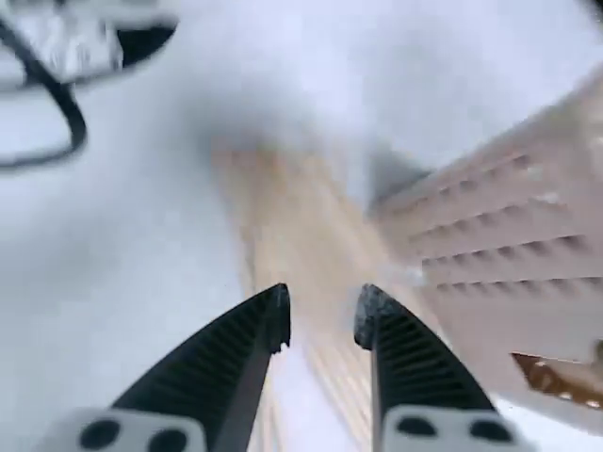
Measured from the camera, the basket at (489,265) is 18.7 centimetres away.
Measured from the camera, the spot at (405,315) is 11.8 centimetres away.
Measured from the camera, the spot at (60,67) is 23.1 centimetres away.
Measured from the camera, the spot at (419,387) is 8.9 centimetres away.
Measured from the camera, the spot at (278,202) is 25.2 centimetres away.
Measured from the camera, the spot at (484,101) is 31.4 centimetres away.
